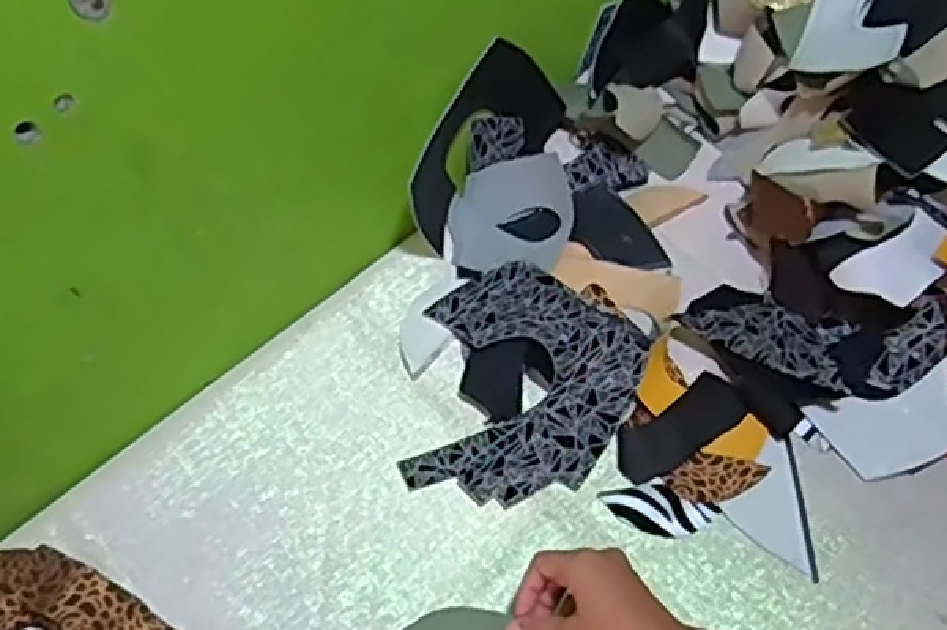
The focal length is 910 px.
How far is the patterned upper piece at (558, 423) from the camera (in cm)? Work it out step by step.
Edges: (531, 266), (479, 504)
True size ≈ 19.5 cm
Size in pixels = sqrt((531 - 479)^2 + (504 - 266)^2) = 244 px
Depth = focal length * true size / size in pixels = 910 * 19.5 / 244 = 72.7 cm
